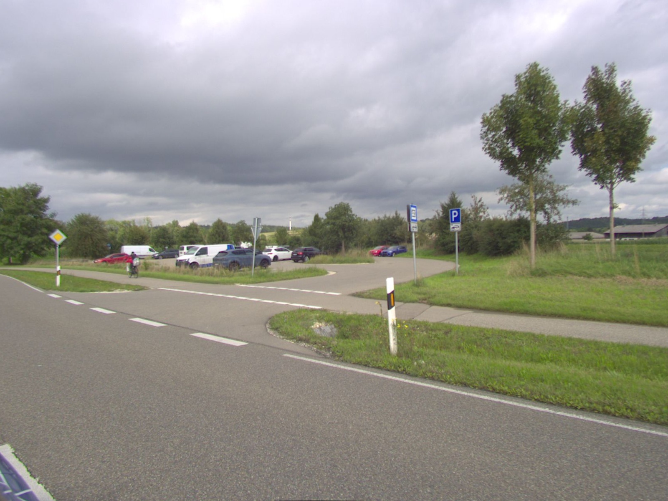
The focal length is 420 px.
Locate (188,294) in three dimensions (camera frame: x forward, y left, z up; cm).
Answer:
(1626, 575, -170)

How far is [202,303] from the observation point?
13.3m

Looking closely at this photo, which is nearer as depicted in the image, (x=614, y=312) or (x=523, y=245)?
(x=614, y=312)

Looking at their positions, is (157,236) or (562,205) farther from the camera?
(157,236)

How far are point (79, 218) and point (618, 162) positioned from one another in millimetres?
76265

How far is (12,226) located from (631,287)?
71378 millimetres

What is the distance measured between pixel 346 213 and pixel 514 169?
24403 mm

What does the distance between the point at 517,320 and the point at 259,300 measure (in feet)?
25.6

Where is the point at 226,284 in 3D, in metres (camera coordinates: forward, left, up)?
(21.14, 5.52, -1.67)

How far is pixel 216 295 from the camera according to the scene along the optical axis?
15.6 meters

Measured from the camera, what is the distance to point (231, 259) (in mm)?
28524

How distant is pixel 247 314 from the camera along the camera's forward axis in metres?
10.7

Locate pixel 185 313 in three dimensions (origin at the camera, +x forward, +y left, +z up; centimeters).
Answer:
(1098, 395, -164)

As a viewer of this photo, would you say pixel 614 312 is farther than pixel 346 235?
No

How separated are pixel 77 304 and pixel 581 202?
2465 cm

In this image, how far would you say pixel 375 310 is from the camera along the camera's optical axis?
37.1 feet

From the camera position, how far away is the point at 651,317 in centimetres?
918

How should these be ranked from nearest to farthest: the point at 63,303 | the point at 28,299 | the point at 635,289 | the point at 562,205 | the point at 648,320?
the point at 648,320, the point at 635,289, the point at 63,303, the point at 28,299, the point at 562,205

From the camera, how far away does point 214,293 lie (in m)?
16.8

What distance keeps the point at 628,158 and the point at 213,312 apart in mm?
16463

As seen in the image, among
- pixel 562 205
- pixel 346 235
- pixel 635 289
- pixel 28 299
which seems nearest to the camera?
pixel 635 289

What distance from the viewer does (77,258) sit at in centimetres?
6990

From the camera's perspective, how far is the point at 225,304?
1291 cm
